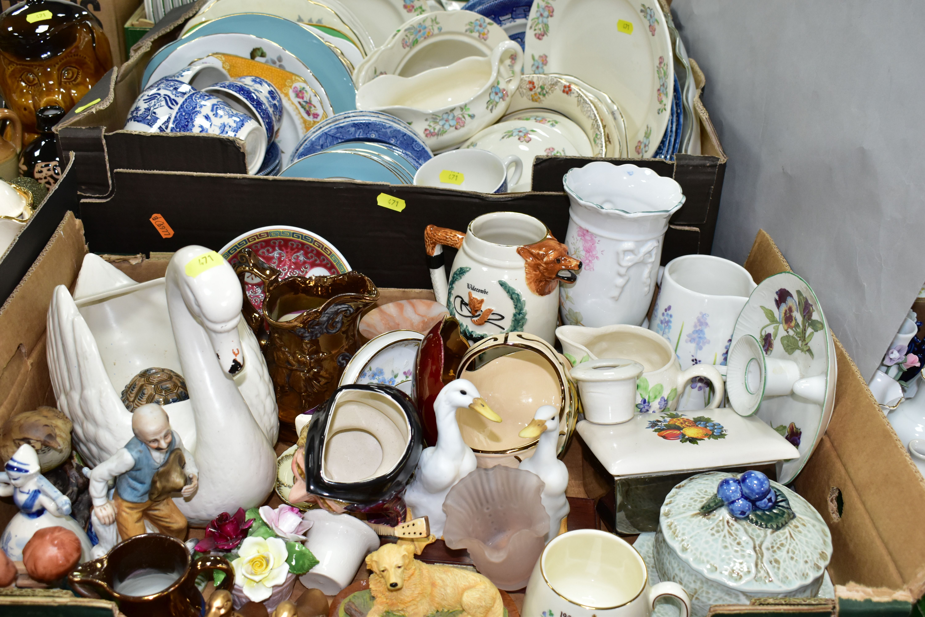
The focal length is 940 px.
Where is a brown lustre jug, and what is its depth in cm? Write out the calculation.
Location: (305, 332)
Edge pixels: (294, 441), (309, 277)
Size in the image = √((309 − 294)² + (441 − 277)²) = 165 px
Real size ≈ 15.5 cm
Distance = focal length × real size / size in the image = 940 × 15.5 / 165 = 88.3 cm
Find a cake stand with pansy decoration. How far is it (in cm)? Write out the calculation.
Location: (801, 346)
Edge pixels: (779, 272), (799, 472)
Size in the image = √((799 − 779)² + (472 − 272)²) = 201 px
Real size ≈ 17.2 cm
Distance = focal length × real size / size in the image = 940 × 17.2 / 201 = 80.4 cm
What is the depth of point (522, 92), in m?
1.16
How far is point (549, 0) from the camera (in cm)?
117.1
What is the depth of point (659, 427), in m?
0.81
